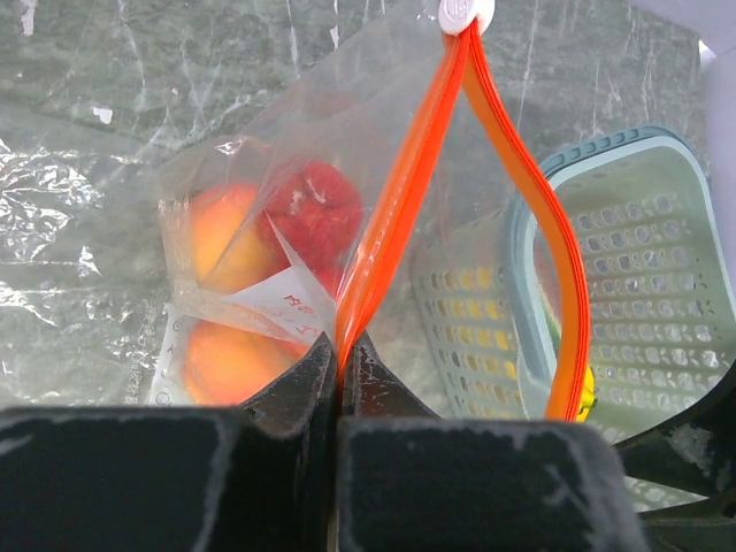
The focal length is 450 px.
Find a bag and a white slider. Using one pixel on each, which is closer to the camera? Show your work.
Bag: at (257, 230), depth ≈ 31.5 cm
White slider: at (464, 17), depth ≈ 13.8 cm
Comparison: 13.8 < 31.5
Answer: white slider
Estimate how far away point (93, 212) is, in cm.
30.8
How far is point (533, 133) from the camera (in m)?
0.51
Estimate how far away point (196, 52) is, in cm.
34.8
